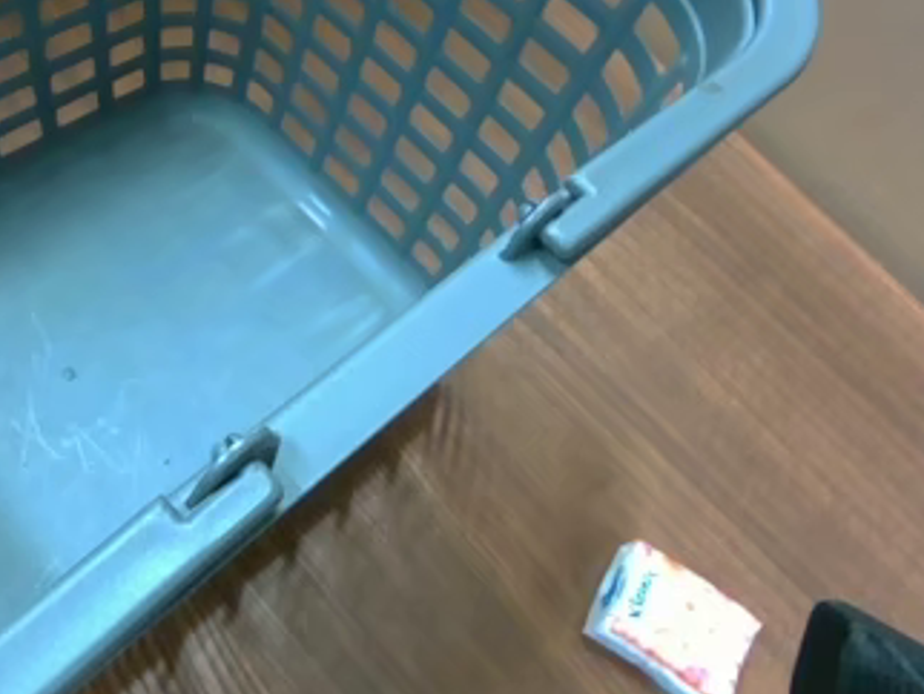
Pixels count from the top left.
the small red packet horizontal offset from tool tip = Right: 16 centimetres
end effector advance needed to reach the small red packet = 26 centimetres
